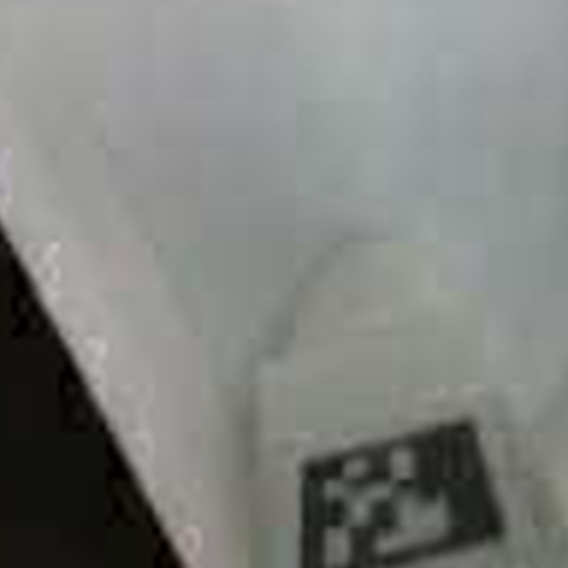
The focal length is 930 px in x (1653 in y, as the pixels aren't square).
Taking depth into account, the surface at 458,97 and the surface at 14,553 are 86 millimetres apart.
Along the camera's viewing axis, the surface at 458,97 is 149 millimetres out.
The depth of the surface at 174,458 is 131 millimetres.
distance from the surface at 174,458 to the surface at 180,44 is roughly 39 millimetres
